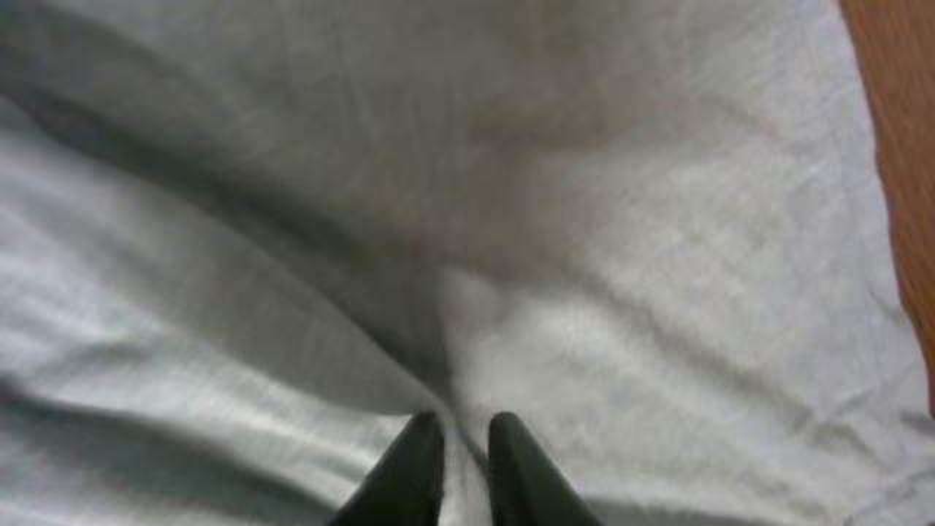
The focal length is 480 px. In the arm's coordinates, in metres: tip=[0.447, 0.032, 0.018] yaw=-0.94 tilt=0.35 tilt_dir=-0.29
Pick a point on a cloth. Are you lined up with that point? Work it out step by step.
Cloth: at (374, 211)
Going straight down, the gripper lands at: (438, 387)
Gap right in the image ≈ -0.013 m
Gap up in the image ≈ 0.043 m
Image right, in the arm's axes = (cos(yaw), sin(yaw)) = (cos(-0.94), sin(-0.94)) = (0.590, -0.808)
Image up, in the arm's axes = (-sin(yaw), cos(yaw)) = (0.808, 0.590)
Move = gap right * image right + gap up * image up = -0.013 * (0.590, -0.808) + 0.043 * (0.808, 0.590) = (0.027, 0.036) m
Goal = tip + move = (0.447, 0.032) + (0.027, 0.036) = (0.474, 0.068) m
Distance to move = sqrt(0.027^2 + 0.036^2) = 0.045 m
Lined up (within 0.02 m)? 0.045 >= 0.02, so no
